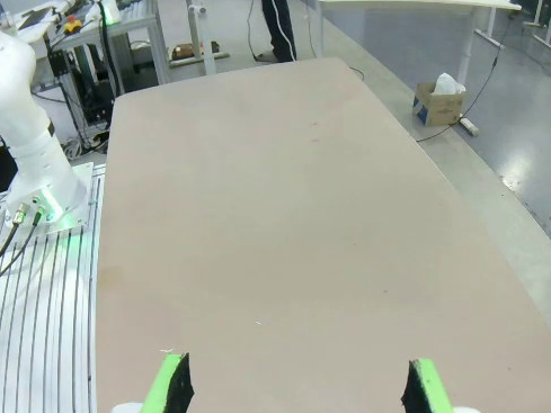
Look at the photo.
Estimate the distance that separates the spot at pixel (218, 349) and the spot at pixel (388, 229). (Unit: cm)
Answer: 31.0 centimeters
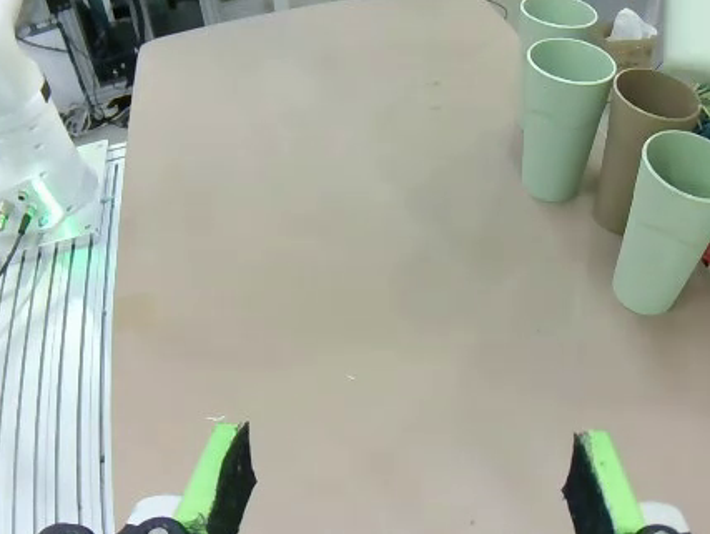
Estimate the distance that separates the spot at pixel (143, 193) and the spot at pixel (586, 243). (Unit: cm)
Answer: 51.5 centimeters
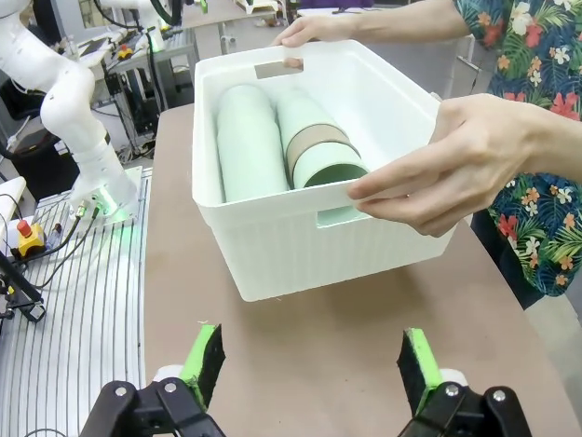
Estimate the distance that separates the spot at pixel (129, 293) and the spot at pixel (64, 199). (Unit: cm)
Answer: 51.8 centimeters
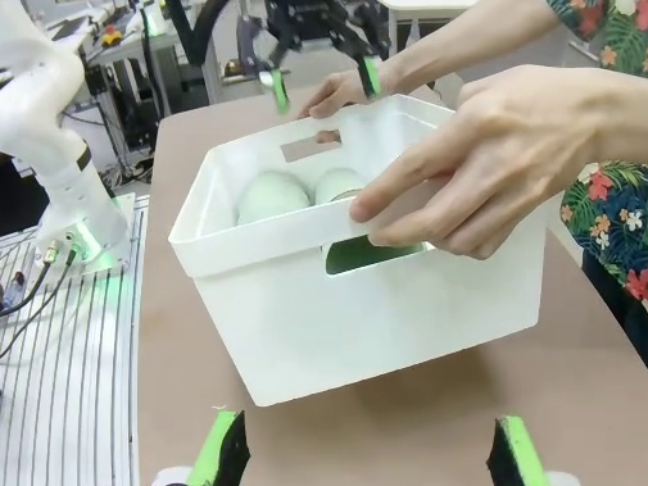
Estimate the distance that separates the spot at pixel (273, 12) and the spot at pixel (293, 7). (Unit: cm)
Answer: 1.9 centimeters
